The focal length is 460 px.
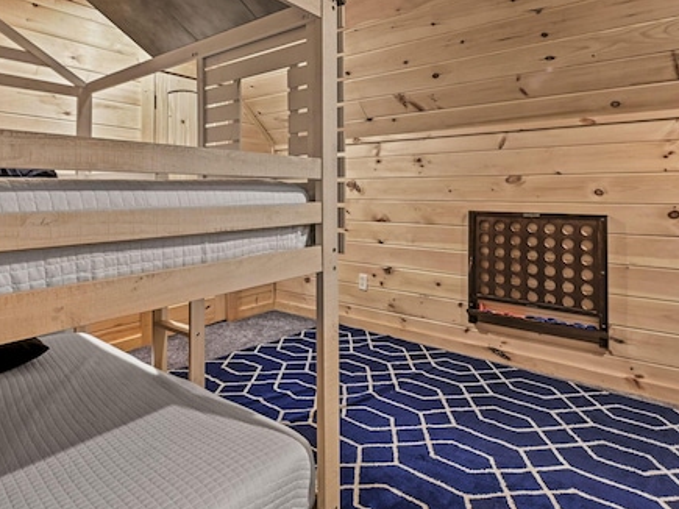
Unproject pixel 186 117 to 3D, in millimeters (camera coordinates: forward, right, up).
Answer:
(3267, -1056, 962)

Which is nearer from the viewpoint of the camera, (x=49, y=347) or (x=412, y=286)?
(x=49, y=347)

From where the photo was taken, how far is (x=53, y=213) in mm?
786

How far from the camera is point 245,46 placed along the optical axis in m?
1.73

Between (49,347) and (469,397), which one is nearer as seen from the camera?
(49,347)

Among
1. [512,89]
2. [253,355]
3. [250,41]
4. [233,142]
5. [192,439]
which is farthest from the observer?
[253,355]

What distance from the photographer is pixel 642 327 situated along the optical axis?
2.23m

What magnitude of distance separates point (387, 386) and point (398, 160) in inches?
61.4

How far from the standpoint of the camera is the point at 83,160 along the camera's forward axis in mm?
825

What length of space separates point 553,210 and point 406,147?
1094 mm

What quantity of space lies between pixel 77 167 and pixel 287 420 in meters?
1.58

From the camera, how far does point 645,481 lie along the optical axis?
1.56 m

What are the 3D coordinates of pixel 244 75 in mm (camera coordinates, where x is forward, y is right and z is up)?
(1831, -372, 714)

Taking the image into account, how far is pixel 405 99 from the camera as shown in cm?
286

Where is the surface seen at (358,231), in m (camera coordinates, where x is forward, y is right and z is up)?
(3.49, 0.16, 0.18)

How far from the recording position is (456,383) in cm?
247

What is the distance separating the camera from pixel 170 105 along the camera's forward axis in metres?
3.19

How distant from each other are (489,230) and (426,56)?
1083mm

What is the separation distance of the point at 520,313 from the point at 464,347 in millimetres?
448

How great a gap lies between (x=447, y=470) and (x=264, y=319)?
238cm

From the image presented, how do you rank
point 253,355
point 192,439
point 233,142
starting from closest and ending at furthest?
point 192,439
point 233,142
point 253,355

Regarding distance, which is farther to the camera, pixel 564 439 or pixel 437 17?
pixel 437 17

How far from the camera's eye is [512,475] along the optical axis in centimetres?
164
